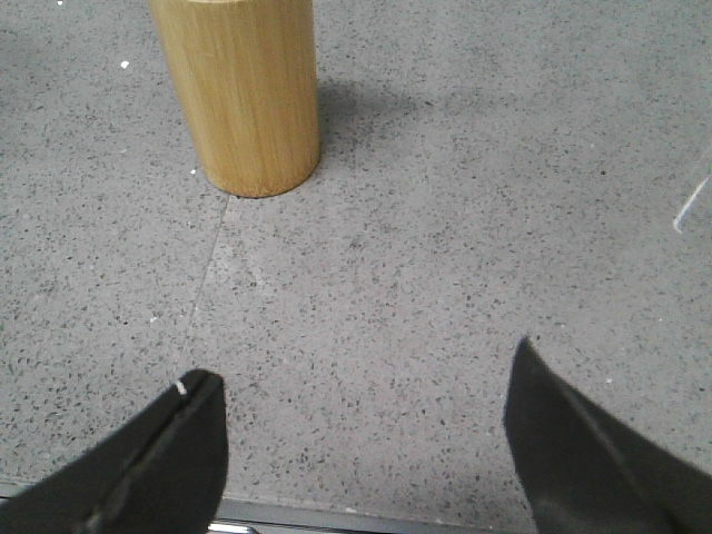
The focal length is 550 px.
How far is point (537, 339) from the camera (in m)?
0.290
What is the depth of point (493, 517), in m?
0.243
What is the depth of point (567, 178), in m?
0.354
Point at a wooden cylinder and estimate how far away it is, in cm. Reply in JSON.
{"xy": [236, 96], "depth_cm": 28.0}
